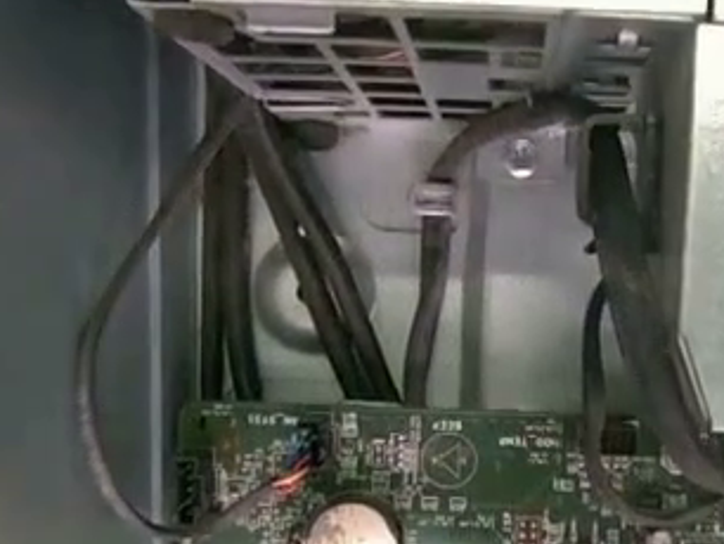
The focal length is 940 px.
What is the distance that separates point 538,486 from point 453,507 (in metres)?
0.020

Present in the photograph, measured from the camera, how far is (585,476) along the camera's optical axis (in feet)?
0.662

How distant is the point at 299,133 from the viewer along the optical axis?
22.3cm

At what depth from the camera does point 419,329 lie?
0.221 m

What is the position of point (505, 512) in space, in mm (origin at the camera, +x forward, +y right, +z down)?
(204, 32, 54)

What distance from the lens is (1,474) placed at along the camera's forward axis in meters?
0.151

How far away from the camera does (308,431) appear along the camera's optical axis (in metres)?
0.201

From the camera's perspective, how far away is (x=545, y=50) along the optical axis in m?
0.139

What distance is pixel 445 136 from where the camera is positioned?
0.726 ft

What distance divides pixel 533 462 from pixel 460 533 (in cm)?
2.3

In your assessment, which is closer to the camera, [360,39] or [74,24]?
[360,39]

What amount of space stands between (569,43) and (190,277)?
122mm

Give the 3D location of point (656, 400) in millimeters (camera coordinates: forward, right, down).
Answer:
(131, 43, 18)

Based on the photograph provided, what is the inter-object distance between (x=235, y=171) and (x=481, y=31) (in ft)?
0.357

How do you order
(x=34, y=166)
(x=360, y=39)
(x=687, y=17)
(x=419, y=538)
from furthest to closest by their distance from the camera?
(x=419, y=538), (x=34, y=166), (x=360, y=39), (x=687, y=17)

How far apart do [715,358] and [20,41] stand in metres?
0.117

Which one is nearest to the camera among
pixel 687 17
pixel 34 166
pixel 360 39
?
pixel 687 17

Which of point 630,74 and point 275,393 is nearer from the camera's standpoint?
point 630,74

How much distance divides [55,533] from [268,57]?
8.8 centimetres

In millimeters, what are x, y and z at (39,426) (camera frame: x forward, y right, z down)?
(162, -53, 26)

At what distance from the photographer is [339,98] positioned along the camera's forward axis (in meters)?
0.189

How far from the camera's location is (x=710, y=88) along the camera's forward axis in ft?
0.381

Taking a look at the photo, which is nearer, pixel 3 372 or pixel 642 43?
pixel 642 43
